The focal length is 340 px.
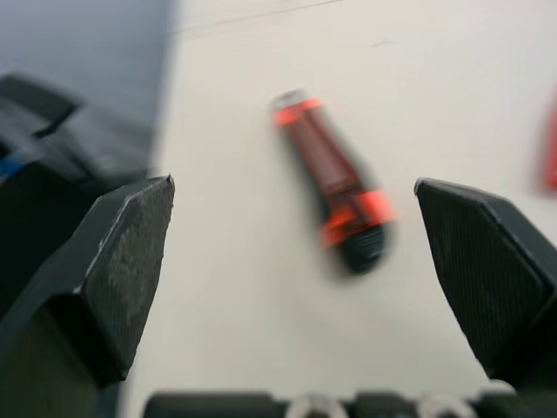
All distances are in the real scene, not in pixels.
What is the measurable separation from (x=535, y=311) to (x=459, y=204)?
0.091 ft

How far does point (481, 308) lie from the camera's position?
7.0cm

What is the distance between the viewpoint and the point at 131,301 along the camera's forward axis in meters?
0.068

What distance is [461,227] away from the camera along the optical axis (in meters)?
0.077

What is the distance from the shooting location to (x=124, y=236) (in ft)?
0.214

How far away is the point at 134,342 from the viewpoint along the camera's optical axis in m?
0.069

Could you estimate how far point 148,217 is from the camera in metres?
0.078

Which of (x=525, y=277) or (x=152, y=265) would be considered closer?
(x=525, y=277)

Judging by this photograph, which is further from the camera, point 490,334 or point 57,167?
point 57,167

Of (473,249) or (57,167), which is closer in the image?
(473,249)

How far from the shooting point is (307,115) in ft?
0.845

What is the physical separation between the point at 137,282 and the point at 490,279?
71 mm

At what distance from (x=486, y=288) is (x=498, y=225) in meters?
0.013

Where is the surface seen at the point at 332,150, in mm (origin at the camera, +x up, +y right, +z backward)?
(38, 35, -226)

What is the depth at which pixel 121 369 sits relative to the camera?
0.065m

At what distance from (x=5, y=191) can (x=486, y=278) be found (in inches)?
43.01

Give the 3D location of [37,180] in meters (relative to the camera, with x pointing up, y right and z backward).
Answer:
(0.070, -0.621, -0.869)

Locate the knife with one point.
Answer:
(333,192)
